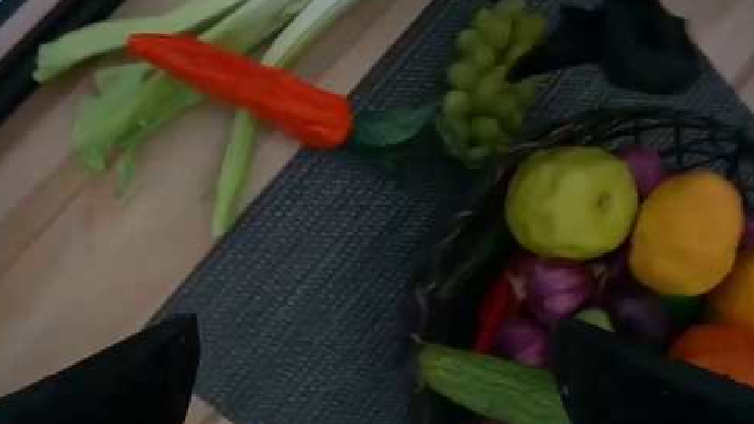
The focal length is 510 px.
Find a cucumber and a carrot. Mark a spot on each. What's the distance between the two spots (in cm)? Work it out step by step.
Cucumber: at (502, 390), depth ≈ 30.1 cm
Carrot: at (288, 102), depth ≈ 32.5 cm
Offset in the image plane ≈ 22.1 cm
Depth offset = 32.5 - 30.1 = 2.4 cm
Distance = √(offset in the image plane² + depth offset²) = √(22.1² + 2.4²) = 22.2 cm
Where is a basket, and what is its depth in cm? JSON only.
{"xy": [701, 143], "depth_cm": 34.0}
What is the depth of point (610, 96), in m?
0.416
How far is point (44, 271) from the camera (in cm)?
34.8
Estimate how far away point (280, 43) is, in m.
0.339
